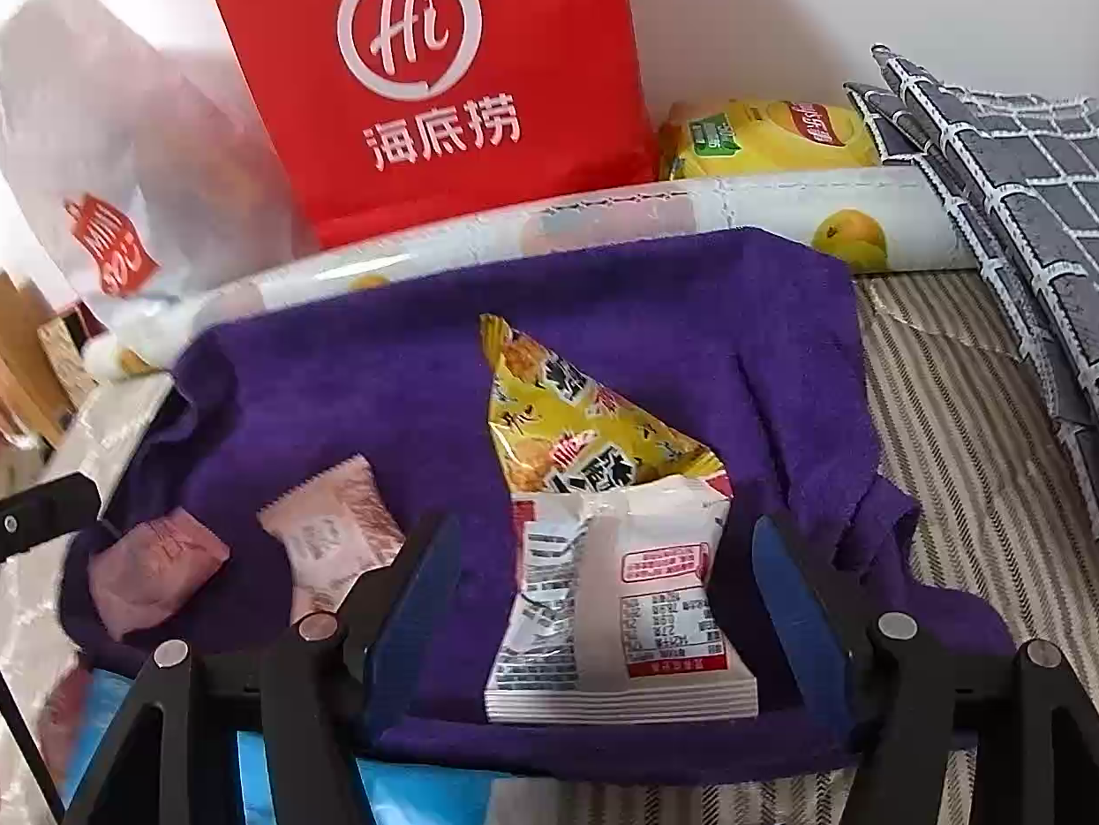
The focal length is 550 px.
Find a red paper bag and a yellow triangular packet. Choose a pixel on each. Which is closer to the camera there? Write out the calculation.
Red paper bag: at (440, 22), depth ≈ 22.2 cm
Yellow triangular packet: at (573, 420), depth ≈ 16.5 cm
Comparison: 16.5 < 22.2
Answer: yellow triangular packet
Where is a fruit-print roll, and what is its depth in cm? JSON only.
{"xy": [617, 216], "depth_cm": 25.0}
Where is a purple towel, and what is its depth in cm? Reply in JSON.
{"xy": [661, 314], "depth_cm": 24.8}
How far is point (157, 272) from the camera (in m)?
0.285
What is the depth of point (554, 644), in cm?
12.5
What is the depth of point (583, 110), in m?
0.255
